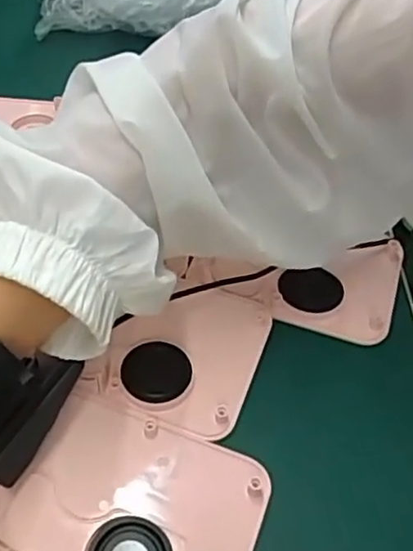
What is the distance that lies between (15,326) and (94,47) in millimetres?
469

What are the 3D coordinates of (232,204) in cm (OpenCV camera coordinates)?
(1.2, -3.5, 32.2)

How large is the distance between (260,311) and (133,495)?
5.35 inches

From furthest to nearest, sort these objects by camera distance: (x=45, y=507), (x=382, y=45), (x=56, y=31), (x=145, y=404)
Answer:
(x=56, y=31) → (x=145, y=404) → (x=45, y=507) → (x=382, y=45)

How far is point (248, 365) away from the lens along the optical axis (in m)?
0.384

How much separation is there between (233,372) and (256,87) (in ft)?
0.543

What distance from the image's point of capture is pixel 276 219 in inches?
12.77

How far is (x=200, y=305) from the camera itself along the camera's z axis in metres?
0.405

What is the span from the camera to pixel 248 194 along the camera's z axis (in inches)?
12.54

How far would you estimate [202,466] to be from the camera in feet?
1.106

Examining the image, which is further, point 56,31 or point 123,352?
point 56,31

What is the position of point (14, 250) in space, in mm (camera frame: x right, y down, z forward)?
(-82, -11, 268)

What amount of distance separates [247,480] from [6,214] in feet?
0.575

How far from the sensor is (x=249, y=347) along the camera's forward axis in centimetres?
39.1

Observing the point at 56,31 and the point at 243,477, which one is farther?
the point at 56,31

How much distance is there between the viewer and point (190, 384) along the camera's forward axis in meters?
0.363

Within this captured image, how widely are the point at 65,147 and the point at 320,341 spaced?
0.202 meters

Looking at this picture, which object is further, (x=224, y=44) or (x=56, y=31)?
(x=56, y=31)

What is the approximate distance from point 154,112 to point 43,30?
423 millimetres

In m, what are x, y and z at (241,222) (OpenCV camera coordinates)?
(0.016, -0.026, 0.324)

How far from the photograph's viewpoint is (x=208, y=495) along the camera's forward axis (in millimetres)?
328

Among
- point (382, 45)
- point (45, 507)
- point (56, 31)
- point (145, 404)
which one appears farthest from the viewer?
point (56, 31)

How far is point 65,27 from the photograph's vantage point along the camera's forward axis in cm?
64.5
